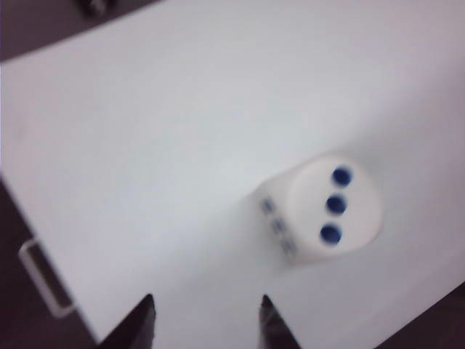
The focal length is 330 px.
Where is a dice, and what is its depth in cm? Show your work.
Location: (322, 206)
Opposite edges: (303, 163), (343, 253)
Size in the image = √((343 - 303)² + (253 - 163)²) = 98 px
Actual size ≈ 7.3 cm
Distance from the camera = focal length × actual size / size in the image = 330 × 7.3 / 98 = 24.6 cm
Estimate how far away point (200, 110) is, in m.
0.360
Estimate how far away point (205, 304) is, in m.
0.316
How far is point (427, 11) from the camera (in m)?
0.400
